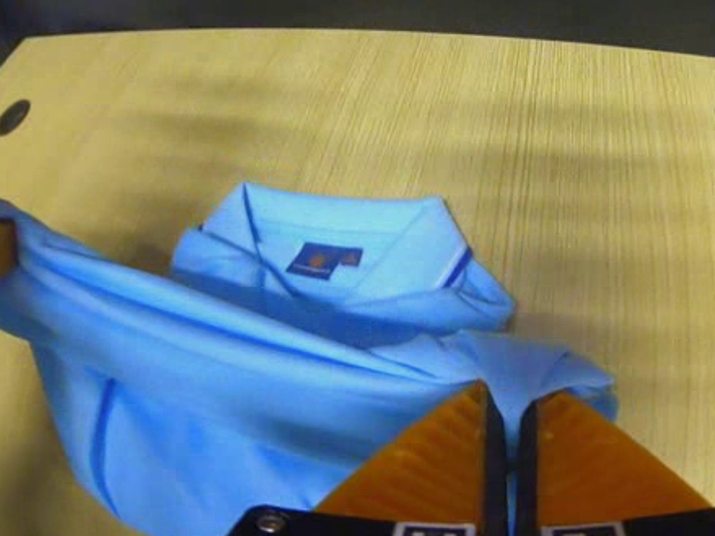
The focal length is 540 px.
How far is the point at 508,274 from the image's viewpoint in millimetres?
298

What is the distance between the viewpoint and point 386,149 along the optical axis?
1.206 ft

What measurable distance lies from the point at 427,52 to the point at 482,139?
0.127m

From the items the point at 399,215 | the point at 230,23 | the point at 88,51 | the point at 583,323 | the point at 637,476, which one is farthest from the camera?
the point at 88,51

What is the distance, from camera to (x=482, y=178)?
1.103 feet

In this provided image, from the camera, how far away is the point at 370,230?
1.073 ft

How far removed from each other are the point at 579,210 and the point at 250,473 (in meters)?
0.264

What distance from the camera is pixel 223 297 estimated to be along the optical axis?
1.057ft

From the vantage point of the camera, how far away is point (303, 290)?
31.8 centimetres

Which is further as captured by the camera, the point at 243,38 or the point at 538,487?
the point at 243,38

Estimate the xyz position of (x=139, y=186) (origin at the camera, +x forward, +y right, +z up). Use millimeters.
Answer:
(405, -186, 65)

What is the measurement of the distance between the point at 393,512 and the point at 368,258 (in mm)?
230

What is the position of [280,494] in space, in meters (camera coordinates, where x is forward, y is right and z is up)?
(0.240, -0.046, -0.130)

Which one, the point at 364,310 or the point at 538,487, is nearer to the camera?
the point at 538,487

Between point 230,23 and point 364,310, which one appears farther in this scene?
point 230,23

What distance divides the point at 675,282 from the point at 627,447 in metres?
0.204

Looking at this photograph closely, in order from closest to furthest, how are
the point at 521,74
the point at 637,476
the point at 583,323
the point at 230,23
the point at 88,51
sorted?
the point at 637,476, the point at 583,323, the point at 521,74, the point at 230,23, the point at 88,51

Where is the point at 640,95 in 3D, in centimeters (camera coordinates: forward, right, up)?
(33.7, 21.8, 14.8)

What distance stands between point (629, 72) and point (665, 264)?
0.659ft

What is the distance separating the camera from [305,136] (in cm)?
39.2

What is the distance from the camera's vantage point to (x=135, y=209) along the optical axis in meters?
0.394

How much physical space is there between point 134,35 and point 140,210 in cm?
29.8

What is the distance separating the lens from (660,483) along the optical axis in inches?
3.57
